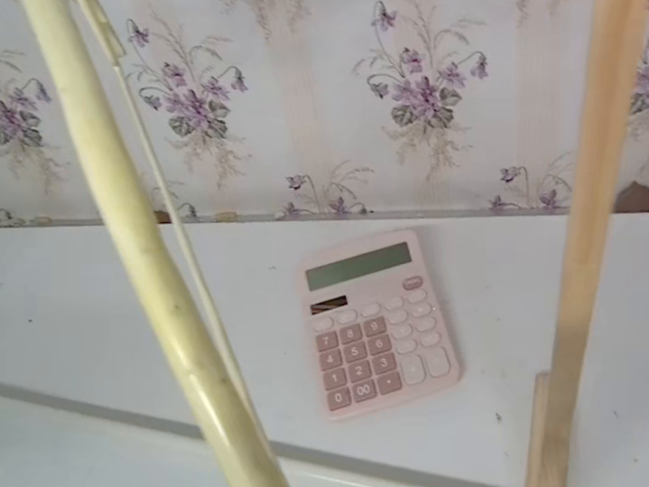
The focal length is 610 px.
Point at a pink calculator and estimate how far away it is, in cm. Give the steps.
Pixel: (377, 330)
Opposite edges: (350, 243), (396, 403)
Size in the image = sqrt((396 - 350)^2 + (403 - 243)^2) = 166 px
Physical size ≈ 14.7 cm
Depth = focal length * physical size / size in the image = 610 * 14.7 / 166 = 54.0 cm
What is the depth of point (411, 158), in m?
0.64
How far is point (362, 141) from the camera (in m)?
0.63
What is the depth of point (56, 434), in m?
0.53
